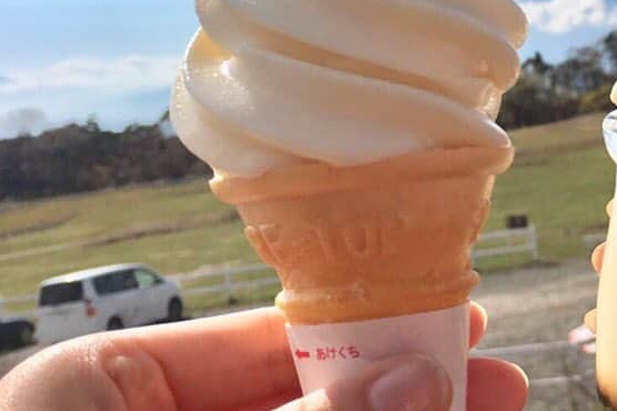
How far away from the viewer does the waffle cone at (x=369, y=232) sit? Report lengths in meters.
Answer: I'd say 0.35 m.
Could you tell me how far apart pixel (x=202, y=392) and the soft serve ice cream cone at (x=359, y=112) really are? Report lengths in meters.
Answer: Best guess: 0.10 m.
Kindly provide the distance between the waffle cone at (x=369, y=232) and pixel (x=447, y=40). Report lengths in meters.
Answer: It's about 0.04 m.
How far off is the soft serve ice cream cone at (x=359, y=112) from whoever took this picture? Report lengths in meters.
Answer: It's 0.34 m away.
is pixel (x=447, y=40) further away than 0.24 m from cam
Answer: yes
